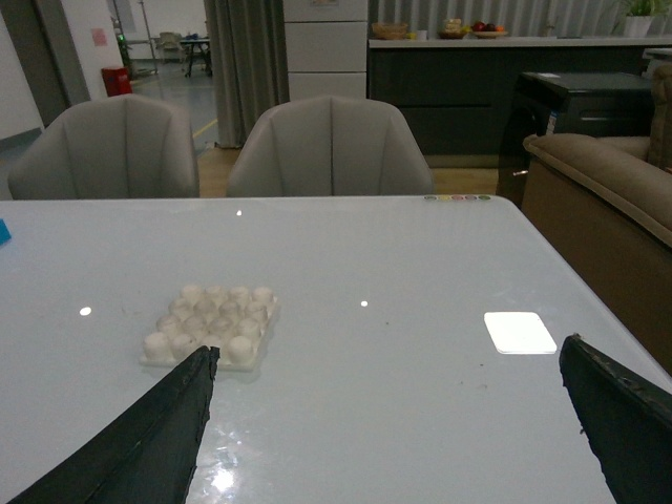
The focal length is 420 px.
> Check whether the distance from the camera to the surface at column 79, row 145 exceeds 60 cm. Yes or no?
yes
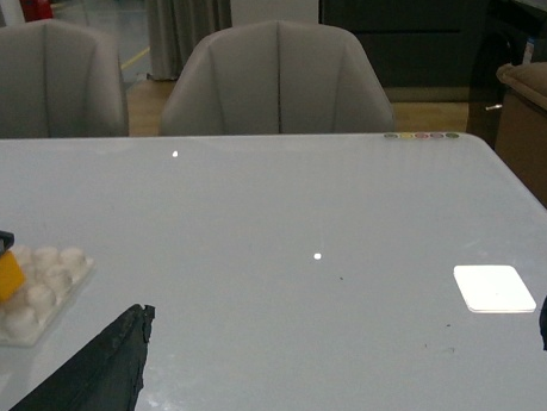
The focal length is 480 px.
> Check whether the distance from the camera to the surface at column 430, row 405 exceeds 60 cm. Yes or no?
no
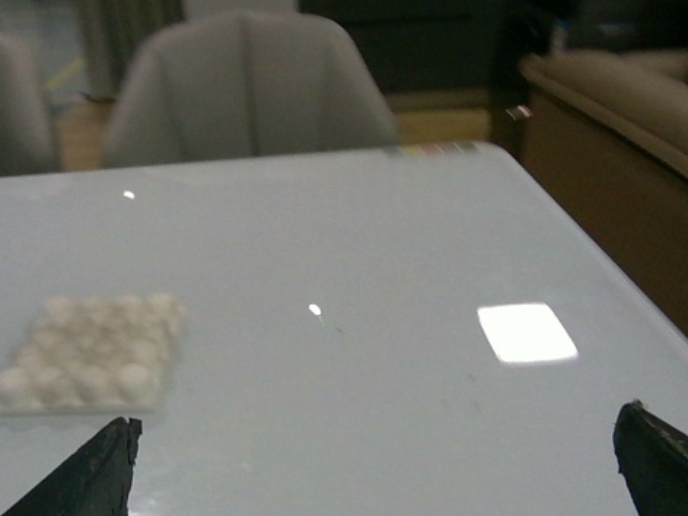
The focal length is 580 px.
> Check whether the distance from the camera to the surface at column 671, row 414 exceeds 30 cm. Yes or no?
yes
